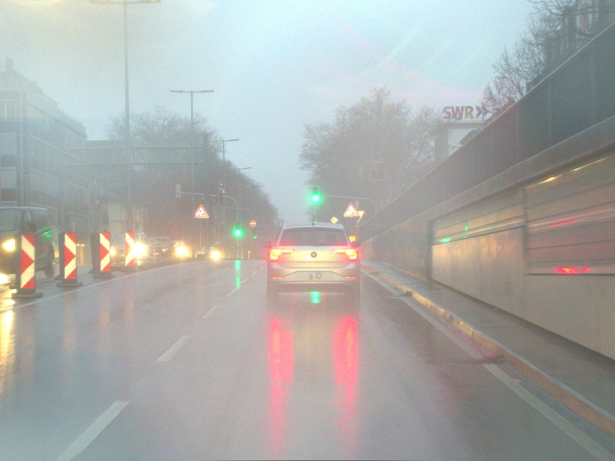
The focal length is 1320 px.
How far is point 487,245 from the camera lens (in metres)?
20.2

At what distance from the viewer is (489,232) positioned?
20.7 meters

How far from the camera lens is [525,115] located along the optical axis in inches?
733

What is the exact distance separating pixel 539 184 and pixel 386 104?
57599mm

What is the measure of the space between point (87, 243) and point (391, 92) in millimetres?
45037

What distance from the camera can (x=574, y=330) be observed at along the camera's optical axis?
13.7 metres

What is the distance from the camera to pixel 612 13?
41077 millimetres

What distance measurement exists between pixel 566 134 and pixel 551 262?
4.95ft

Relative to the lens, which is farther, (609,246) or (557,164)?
(557,164)

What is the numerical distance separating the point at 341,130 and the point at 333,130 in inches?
18.1

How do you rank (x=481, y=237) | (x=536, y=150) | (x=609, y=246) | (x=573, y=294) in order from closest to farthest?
(x=609, y=246) < (x=573, y=294) < (x=536, y=150) < (x=481, y=237)

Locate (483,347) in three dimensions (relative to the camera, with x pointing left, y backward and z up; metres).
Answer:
(-2.05, -15.37, -1.36)

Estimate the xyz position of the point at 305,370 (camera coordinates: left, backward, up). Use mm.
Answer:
(40, -22705, -2395)

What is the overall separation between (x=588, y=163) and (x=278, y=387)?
36.6ft

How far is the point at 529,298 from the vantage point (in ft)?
54.9

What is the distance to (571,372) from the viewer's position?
39.7 feet

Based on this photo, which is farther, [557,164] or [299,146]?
[299,146]

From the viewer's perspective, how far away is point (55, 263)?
2462cm

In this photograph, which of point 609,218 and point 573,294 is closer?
point 609,218

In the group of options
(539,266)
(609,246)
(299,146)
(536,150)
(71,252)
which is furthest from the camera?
(299,146)

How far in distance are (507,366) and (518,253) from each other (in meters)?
4.04

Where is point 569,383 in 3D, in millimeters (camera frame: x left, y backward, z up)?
(-2263, -11372, -1309)

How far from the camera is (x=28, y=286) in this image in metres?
24.5
